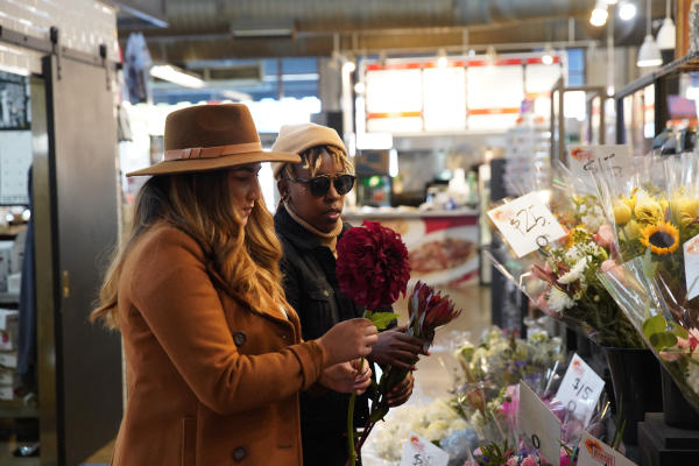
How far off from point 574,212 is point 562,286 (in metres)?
0.47

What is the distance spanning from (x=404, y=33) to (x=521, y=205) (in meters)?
9.50

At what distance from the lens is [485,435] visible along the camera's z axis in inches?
91.0

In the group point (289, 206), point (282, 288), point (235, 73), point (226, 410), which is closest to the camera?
point (226, 410)

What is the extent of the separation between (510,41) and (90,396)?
9.35 metres

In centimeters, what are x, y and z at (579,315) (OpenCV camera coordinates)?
(56, 20, 187)

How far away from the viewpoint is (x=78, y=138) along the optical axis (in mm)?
4250

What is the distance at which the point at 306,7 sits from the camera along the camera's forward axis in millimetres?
9719

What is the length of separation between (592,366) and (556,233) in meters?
0.48

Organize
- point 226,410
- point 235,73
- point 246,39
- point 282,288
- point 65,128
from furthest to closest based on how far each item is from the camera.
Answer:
point 235,73, point 246,39, point 65,128, point 282,288, point 226,410

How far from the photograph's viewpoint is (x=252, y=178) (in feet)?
5.03

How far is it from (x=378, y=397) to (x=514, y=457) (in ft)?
1.69

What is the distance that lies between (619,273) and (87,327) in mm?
3447

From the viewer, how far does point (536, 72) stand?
36.8 feet

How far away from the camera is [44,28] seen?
3963 mm

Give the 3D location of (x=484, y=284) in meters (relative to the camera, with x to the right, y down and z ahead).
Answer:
(1.97, 0.76, 11.35)

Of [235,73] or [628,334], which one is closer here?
[628,334]

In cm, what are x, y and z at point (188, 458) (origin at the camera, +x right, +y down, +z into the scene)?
(-30, 41, 142)

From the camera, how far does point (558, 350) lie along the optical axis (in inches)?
117

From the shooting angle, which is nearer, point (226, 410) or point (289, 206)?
point (226, 410)

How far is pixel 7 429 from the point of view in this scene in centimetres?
460

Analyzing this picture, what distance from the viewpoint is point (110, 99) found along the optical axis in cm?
466

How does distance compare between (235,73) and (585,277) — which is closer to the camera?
(585,277)
